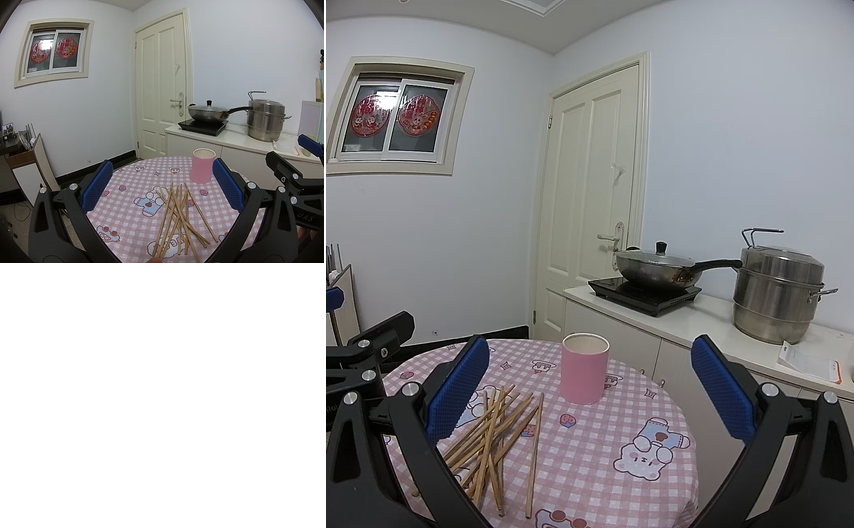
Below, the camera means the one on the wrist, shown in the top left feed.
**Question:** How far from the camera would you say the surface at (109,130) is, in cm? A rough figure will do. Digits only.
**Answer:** 160

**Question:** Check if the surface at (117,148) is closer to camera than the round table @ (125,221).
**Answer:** No.

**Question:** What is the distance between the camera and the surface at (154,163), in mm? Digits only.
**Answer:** 544

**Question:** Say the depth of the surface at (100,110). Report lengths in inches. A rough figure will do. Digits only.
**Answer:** 58

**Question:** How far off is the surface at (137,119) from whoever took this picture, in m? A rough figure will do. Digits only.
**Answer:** 1.80

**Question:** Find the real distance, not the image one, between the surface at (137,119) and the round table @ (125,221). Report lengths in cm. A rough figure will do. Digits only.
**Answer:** 161

